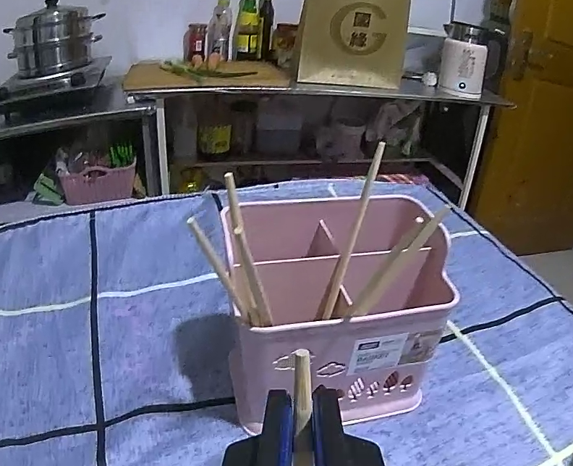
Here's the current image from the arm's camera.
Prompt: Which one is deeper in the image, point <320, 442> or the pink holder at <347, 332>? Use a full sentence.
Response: Looking at the pink holder at <347, 332> and point <320, 442>, the one further back is the pink holder at <347, 332>.

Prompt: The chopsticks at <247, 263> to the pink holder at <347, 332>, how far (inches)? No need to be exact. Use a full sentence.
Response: The real-world distance between the chopsticks at <247, 263> and the pink holder at <347, 332> is approximately 3 inches.

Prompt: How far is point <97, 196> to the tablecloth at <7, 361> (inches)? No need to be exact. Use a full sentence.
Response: The 3D distance between point <97, 196> and the tablecloth at <7, 361> comes to 35 inches.

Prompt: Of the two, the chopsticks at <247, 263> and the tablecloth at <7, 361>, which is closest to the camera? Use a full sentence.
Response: Between the chopsticks at <247, 263> and the tablecloth at <7, 361>, the one more in the foreground is the chopsticks.

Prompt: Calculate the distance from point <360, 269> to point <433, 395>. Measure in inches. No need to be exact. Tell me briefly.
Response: As the crow flies, point <360, 269> to point <433, 395> is 5 inches.

